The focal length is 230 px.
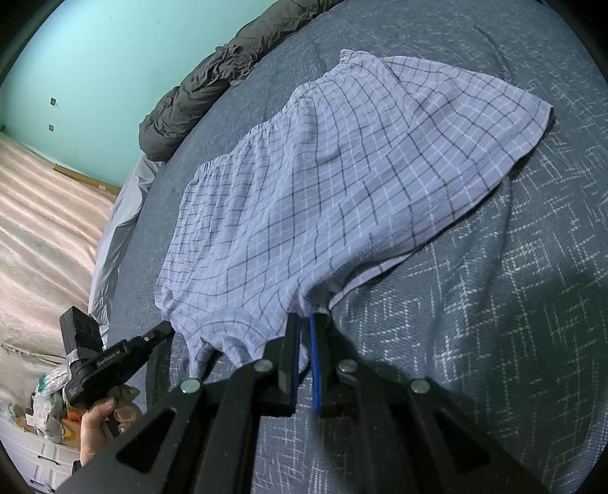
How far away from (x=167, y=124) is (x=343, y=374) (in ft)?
3.63

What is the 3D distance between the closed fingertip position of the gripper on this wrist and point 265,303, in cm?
3.2

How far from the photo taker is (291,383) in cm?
7.5

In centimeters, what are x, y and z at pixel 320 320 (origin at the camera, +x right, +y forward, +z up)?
(0.7, 11.4, -2.8)

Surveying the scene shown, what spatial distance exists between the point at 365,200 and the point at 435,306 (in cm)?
6.7

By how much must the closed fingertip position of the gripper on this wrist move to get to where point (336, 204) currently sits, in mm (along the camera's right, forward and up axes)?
(17, 12, 73)

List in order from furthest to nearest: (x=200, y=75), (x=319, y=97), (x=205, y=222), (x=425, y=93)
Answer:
(x=200, y=75) > (x=205, y=222) > (x=319, y=97) > (x=425, y=93)

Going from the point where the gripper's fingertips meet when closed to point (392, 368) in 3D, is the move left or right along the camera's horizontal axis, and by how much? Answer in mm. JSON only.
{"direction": "right", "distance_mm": 35}

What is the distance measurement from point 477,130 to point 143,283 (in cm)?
57.3

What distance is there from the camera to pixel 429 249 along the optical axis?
0.10 m

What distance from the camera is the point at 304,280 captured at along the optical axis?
4.87 inches

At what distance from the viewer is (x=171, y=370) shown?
0.702ft

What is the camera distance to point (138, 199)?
98.3cm

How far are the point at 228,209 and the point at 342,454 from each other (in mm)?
225

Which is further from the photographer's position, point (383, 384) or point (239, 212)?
point (239, 212)

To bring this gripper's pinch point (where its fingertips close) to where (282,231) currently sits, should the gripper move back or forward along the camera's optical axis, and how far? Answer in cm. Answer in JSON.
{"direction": "forward", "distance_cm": 2.6}

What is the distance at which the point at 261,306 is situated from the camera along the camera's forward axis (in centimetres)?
14.5

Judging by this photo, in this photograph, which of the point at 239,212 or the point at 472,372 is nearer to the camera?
the point at 472,372

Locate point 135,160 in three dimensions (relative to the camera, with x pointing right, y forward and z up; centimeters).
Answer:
(-124.4, 125.4, 75.8)

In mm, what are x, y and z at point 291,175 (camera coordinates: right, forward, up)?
(-11, 161, 64)

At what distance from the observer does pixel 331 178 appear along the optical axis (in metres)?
0.15

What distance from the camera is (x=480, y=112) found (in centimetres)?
8.5

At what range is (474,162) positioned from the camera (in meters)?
0.08

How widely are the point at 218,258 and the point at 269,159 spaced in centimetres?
10.9

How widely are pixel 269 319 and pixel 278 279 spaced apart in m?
0.03

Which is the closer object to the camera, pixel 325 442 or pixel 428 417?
pixel 428 417

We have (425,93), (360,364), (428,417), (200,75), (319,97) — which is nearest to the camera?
(428,417)
